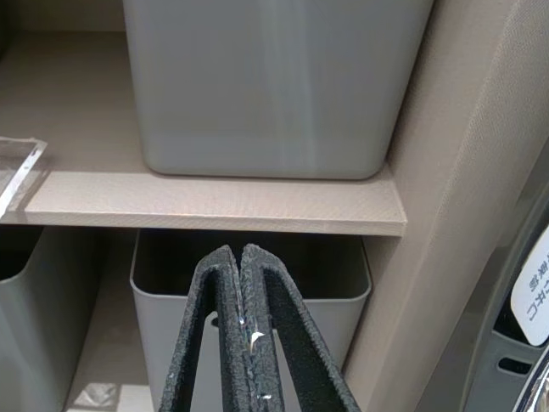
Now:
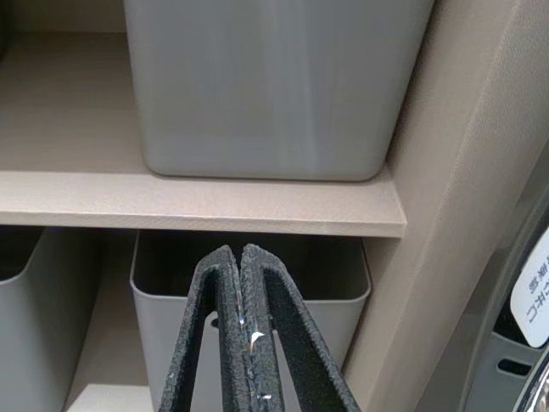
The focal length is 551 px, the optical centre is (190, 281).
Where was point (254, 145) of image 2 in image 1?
[254, 144]
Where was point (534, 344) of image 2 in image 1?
[534, 342]
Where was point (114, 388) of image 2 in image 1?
[114, 387]
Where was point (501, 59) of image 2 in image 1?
[501, 57]
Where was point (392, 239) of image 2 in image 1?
[392, 237]
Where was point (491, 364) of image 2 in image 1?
[492, 363]
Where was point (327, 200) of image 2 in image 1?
[327, 198]
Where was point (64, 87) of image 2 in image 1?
[64, 87]
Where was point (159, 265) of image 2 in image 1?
[159, 264]
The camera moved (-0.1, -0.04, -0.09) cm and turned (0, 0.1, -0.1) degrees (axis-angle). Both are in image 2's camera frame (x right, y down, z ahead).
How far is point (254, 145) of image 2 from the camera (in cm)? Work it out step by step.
Same point in image 1: (254, 144)
Lens distortion: small
Without the rotation = (254, 144) rotated by (0, -0.1, 0.1) degrees = (253, 144)
Disparity in x = 253 − 254 = -1 px, too small to triangulate
Depth by eye ≈ 48.3 cm
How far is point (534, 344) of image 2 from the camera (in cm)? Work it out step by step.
Same point in image 1: (534, 342)
Lens distortion: small
Without the rotation = (534, 342) rotated by (0, -0.1, 0.1) degrees = (533, 343)
Disparity in x = 533 − 534 = -1 px, too small to triangulate
Depth by eye ≈ 25.6 cm
